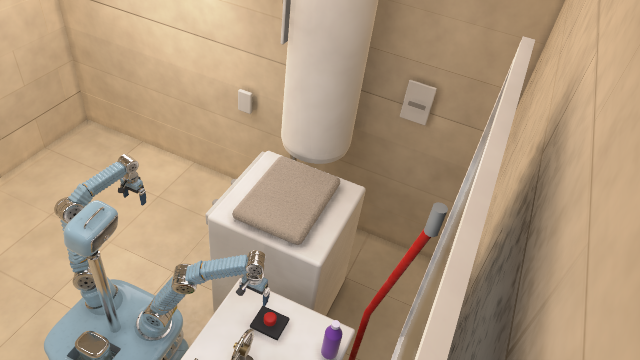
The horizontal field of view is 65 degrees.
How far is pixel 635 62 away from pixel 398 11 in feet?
6.481

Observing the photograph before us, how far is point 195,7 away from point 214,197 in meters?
1.355

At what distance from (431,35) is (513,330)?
2.022 metres

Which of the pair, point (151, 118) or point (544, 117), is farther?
point (151, 118)

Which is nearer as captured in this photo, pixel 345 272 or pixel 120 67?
pixel 345 272

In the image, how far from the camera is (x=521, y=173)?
146.4 cm

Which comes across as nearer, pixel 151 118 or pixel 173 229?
pixel 173 229

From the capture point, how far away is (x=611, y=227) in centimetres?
55.9

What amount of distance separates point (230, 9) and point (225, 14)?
5.5cm

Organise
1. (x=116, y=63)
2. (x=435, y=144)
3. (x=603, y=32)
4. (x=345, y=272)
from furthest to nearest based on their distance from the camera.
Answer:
1. (x=116, y=63)
2. (x=345, y=272)
3. (x=435, y=144)
4. (x=603, y=32)

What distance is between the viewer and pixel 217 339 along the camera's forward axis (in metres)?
1.990

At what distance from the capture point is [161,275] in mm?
3165

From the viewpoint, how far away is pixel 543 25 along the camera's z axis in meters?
2.320

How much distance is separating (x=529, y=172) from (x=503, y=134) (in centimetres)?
48.1

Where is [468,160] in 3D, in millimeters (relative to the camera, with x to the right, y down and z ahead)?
(867, -114, 2917)

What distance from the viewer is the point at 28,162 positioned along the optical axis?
377.7 cm

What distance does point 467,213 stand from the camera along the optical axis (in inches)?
28.92

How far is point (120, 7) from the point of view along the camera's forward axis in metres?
3.339

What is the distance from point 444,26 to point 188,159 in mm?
2316

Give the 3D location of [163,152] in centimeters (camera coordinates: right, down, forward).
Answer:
(-126.2, -22.2, 402.9)

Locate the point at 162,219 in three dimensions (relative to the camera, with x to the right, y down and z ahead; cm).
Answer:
(-110.6, 27.7, 350.8)

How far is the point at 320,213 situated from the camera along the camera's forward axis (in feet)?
8.176

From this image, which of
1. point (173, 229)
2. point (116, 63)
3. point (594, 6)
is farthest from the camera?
point (116, 63)
